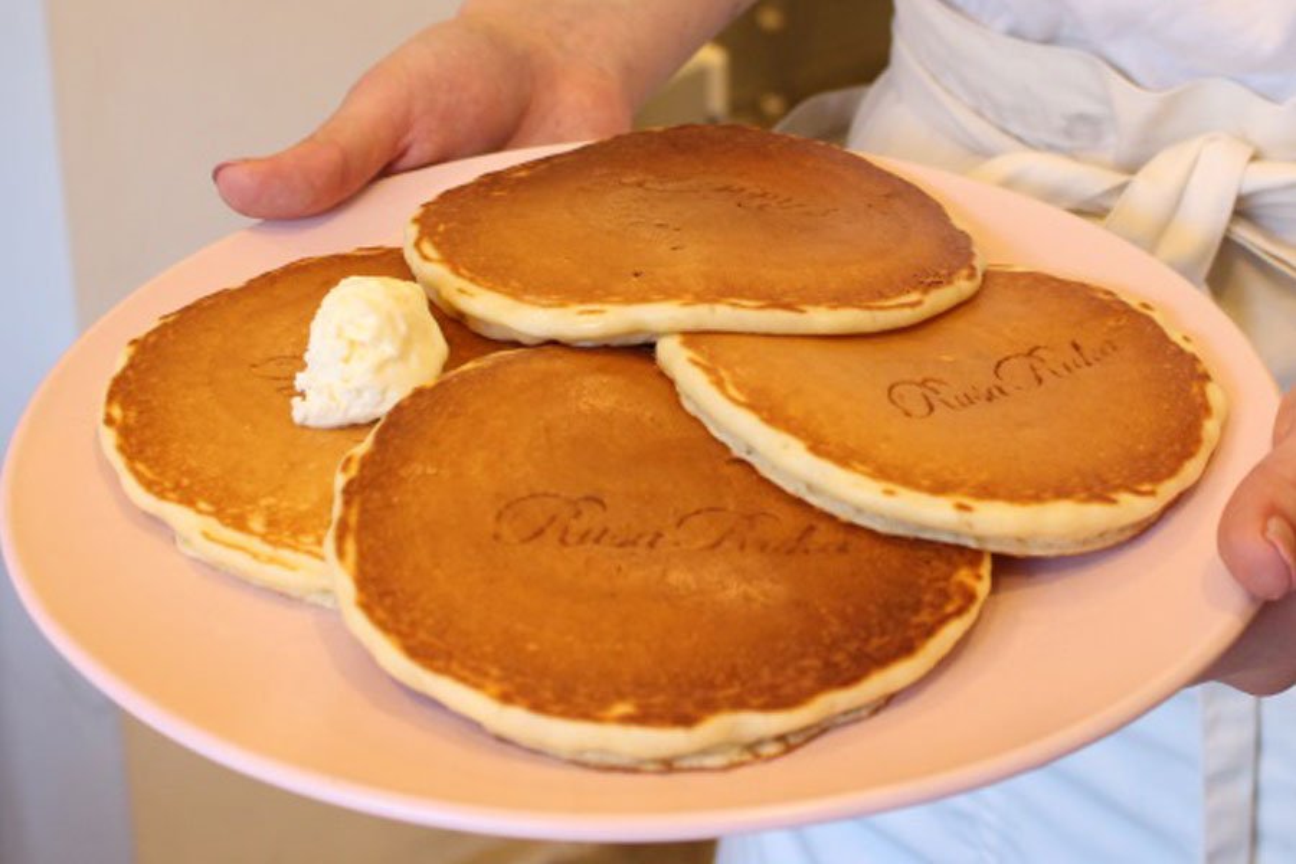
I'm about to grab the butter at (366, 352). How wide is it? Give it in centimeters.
2.7 cm
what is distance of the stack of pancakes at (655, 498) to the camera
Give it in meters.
0.475 m
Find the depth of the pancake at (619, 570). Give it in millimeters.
458 mm
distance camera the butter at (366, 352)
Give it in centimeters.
50.7 cm
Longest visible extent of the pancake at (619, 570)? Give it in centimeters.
12.2 cm
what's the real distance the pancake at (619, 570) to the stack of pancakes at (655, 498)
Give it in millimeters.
23 mm
